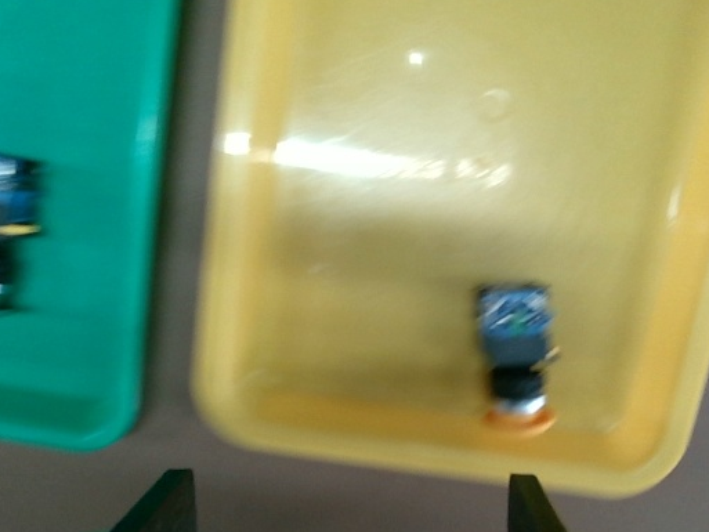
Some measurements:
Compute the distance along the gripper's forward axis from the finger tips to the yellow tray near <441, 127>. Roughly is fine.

13 cm.

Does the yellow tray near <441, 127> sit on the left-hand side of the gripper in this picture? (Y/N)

N.

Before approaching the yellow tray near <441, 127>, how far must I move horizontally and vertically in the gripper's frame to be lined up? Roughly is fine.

Right by 4 cm and up by 13 cm.

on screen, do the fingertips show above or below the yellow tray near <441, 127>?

Below.

